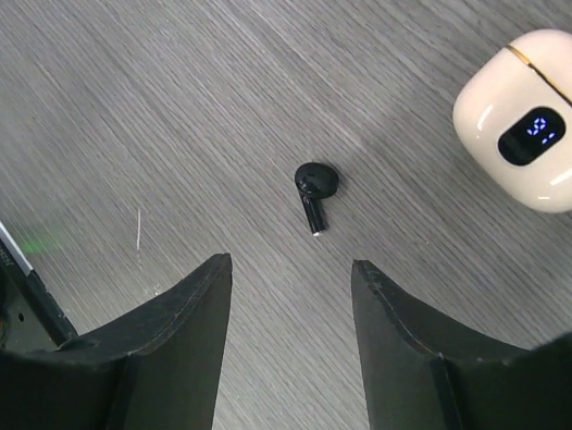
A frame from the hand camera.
closer to gripper tips (the cream-white charging case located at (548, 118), the black earbud): The black earbud
